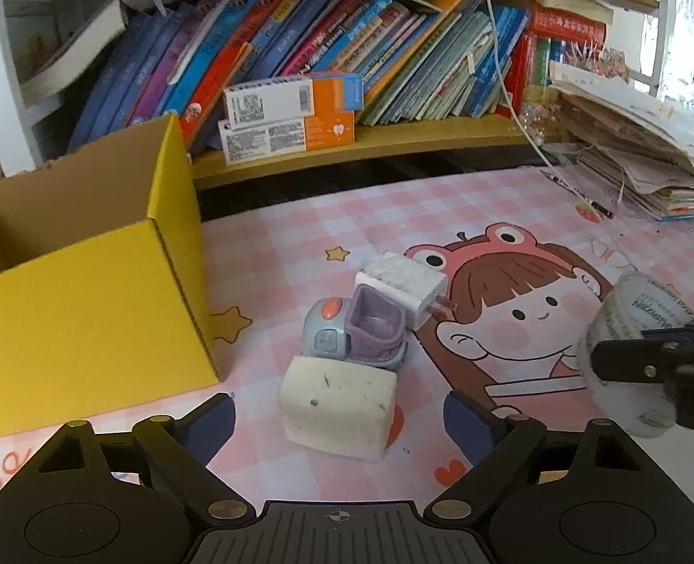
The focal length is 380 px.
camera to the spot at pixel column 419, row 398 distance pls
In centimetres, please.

Approx. 21.2 cm

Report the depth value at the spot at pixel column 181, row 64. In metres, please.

Approx. 0.340 m

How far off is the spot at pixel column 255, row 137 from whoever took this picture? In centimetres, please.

Approx. 37.1 cm

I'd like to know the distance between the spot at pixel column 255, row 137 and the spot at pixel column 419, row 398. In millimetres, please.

Approx. 303 mm

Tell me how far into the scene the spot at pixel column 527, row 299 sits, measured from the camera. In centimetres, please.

Approx. 27.3 cm

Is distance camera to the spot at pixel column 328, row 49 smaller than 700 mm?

Yes

